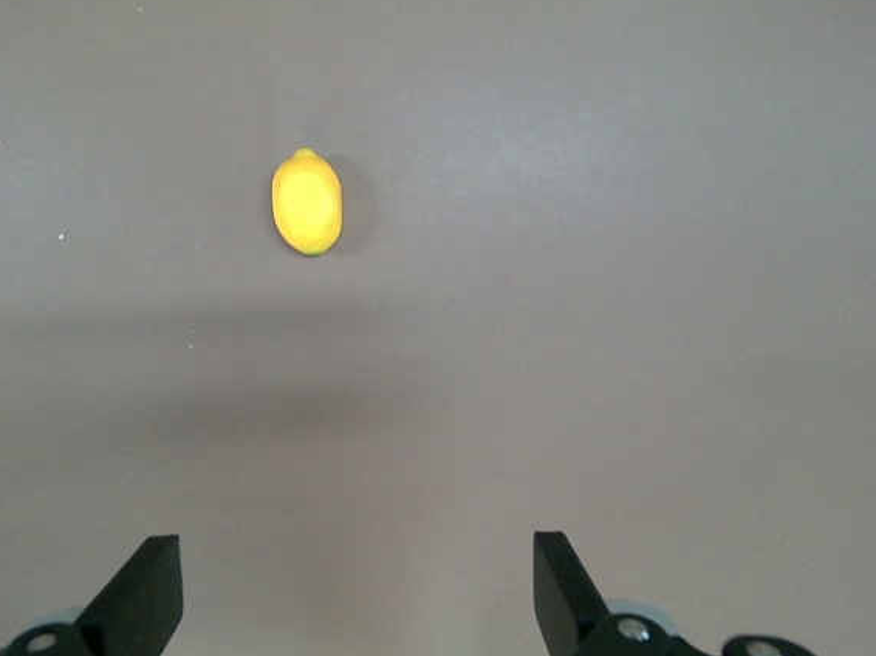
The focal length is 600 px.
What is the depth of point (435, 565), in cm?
61.8
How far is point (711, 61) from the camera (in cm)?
52.5
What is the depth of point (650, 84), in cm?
53.0
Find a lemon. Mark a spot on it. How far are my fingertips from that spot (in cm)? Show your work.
Where the fingertips would meet: pixel (357, 543), depth ≈ 16.4 cm
Lemon: pixel (305, 180), depth ≈ 50.0 cm
Forward = object depth − fingertip depth = 50.0 − 16.4 = 33.6 cm
Right of the fingertips ≈ -6.5 cm
Down from the fingertips ≈ -18.1 cm
Total distance = √(forward² + right² + down²) = √(33.6² + (-6.5)² + (-18.1)²) = 38.7 cm
